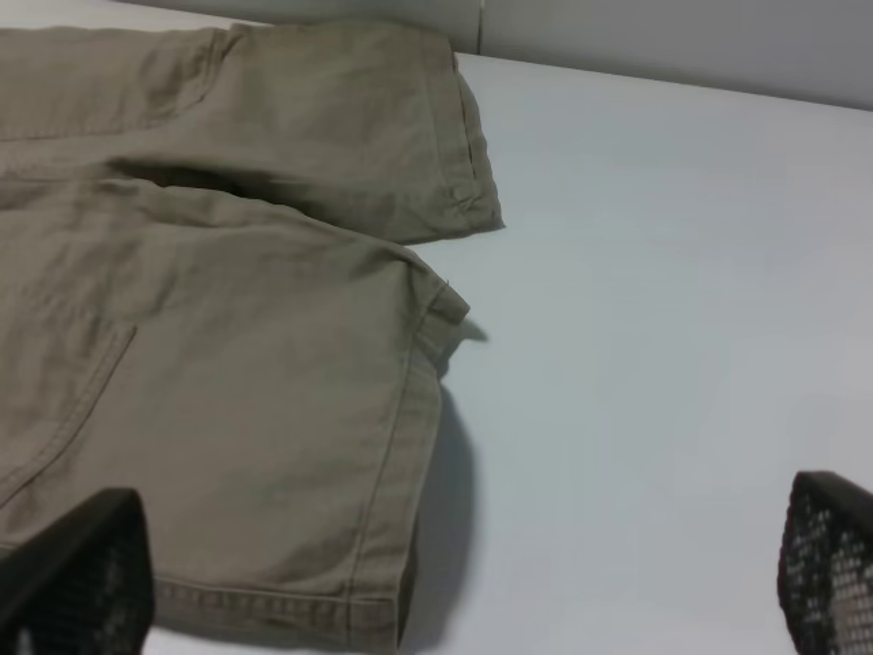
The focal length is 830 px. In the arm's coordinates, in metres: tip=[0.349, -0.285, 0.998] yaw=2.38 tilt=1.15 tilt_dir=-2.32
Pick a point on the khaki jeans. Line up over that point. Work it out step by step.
Khaki jeans: at (225, 335)
Spot straight below the gripper: below the picture
Gap right in the picture: about -0.116 m
Gap up in the picture: about 0.253 m
Picture right, in the arm's axes = (cos(yaw), sin(yaw)) = (cos(2.38), sin(2.38)) = (-0.724, 0.690)
Picture up, in the arm's axes = (-sin(yaw), cos(yaw)) = (-0.690, -0.724)
Move = gap right * picture right + gap up * picture up = -0.116 * (-0.724, 0.690) + 0.253 * (-0.690, -0.724) = (-0.091, -0.263) m
New position = tip + move = (0.349, -0.285) + (-0.091, -0.263) = (0.258, -0.548) m
Distance to move = sqrt((-0.091)^2 + (-0.263)^2) = 0.278 m
Lined up to begin with (within 0.02 m)? 0.278 >= 0.02, so no
